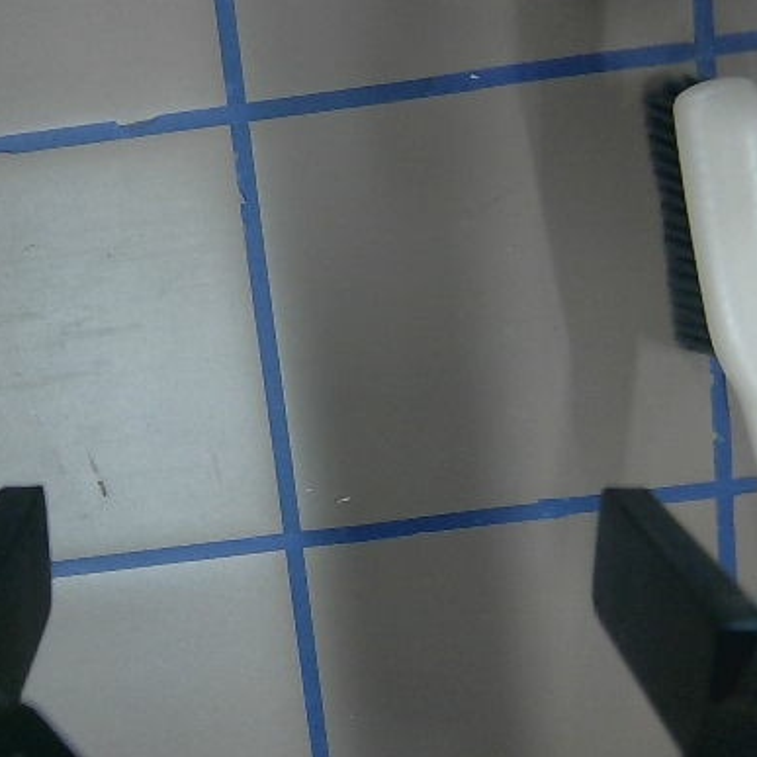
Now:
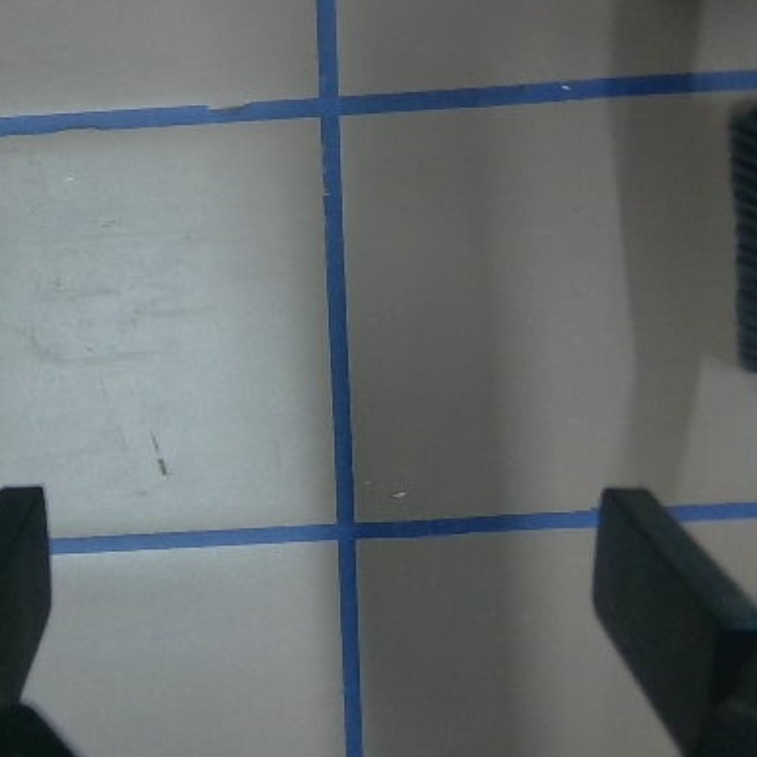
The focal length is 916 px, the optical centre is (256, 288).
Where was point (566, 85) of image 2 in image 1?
[474, 74]
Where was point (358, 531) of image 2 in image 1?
[306, 539]
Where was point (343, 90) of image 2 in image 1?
[250, 97]
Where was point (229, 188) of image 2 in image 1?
[145, 203]
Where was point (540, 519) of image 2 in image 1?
[489, 515]
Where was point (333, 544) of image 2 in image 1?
[281, 555]
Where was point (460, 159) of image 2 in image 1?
[374, 156]
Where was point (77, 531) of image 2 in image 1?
hidden
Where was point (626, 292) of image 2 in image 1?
[555, 278]
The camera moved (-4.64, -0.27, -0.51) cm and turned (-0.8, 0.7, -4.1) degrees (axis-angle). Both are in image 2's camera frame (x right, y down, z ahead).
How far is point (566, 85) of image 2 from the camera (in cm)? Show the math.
Match in image 1: (474, 74)
Lens distortion: small
Corrected for the turn = (474, 74) rotated by (0.8, -0.7, 4.1) degrees = (478, 77)
Shift in x = 478 − 566 = -88 px
Pixels from centre = 478 − 256 = 222 px
Depth = (focal length × move right − pixels from centre × move ahead) / shift = (916 × (-4.64) − 222 × (-0.51)) / (-88) = (-4250.24 − (-113.22)) / (-88) = -4137.02 / (-88) = 47.0 cm
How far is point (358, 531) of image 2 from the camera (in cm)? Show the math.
Match in image 1: (306, 539)
Lens distortion: small
Corrected for the turn = (306, 539) rotated by (0.8, -0.7, 4.1) degrees = (277, 528)
Shift in x = 277 − 358 = -81 px
Pixels from centre = 277 − 256 = 21 px
Depth = (focal length × move right − pixels from centre × move ahead) / shift = (916 × (-4.64) − 21 × (-0.51)) / (-81) = (-4250.24 − (-10.71)) / (-81) = -4239.53 / (-81) = 52.3 cm
